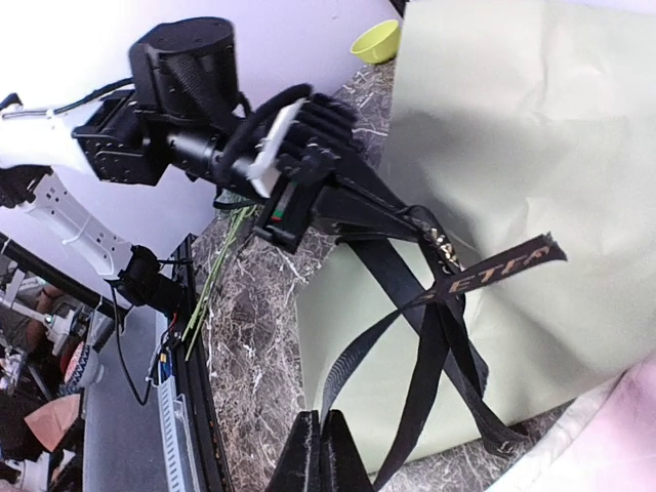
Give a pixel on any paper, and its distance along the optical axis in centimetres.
(513, 123), 20.5 centimeters
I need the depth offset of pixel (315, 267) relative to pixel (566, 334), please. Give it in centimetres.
25.1
